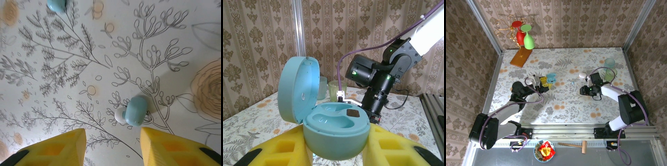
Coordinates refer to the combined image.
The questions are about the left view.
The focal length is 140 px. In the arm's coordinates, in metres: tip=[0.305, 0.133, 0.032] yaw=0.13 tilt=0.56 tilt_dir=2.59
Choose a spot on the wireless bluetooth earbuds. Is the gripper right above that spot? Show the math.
Wireless bluetooth earbuds: pixel (134, 110)
Spot straight below the gripper: (123, 124)
Offset right in the picture ≈ 0.013 m
Offset up in the picture ≈ 0.015 m
Picture right, in the arm's axes = (cos(yaw), sin(yaw)) = (cos(0.13), sin(0.13)) = (0.992, 0.130)
Picture up, in the arm's axes = (-sin(yaw), cos(yaw)) = (-0.130, 0.992)
Move = offset right × picture right + offset up × picture up = 0.013 × (0.992, 0.130) + 0.015 × (-0.130, 0.992) = (0.011, 0.017) m
Goal = tip + move = (0.305, 0.133) + (0.011, 0.017) = (0.316, 0.150) m
Distance to move = √(0.011² + 0.017²) = 0.02025 m
Lined up (within 0.02 m)? 0.02025 ≥ 0.02, so no
